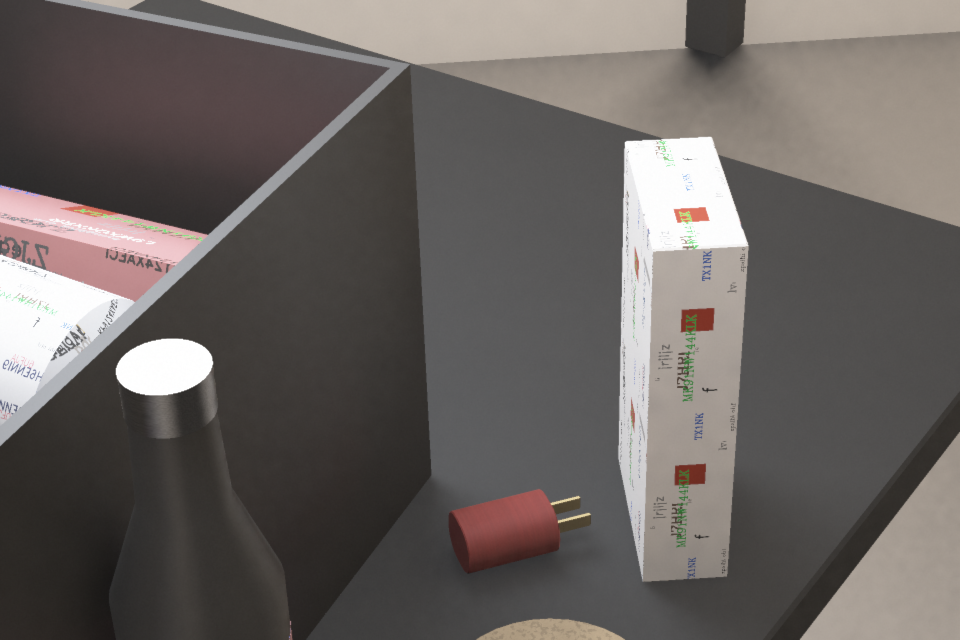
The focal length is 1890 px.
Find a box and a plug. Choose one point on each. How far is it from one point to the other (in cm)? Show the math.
Box: at (680, 355), depth: about 77.3 cm
Plug: at (510, 529), depth: about 84.1 cm
Gap in the image plane: about 10.5 cm
Depth gap = 84.1 - 77.3 = 6.8 cm
Total distance = sqrt(gap in the image plane^2 + depth gap^2) = sqrt(10.5^2 + 6.8^2) = 12.5 cm
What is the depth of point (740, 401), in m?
0.951
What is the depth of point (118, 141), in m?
0.872
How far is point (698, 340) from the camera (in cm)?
76.9
